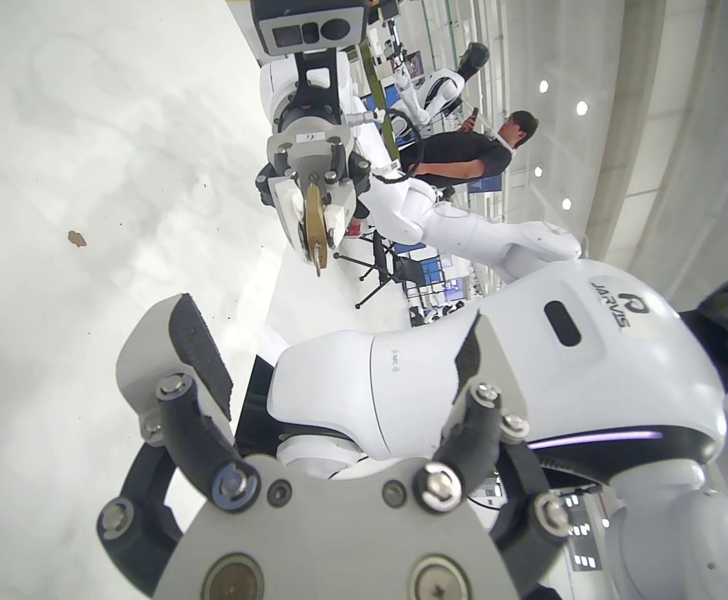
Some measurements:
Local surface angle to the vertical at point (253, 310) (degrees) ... 90
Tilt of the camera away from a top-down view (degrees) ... 75
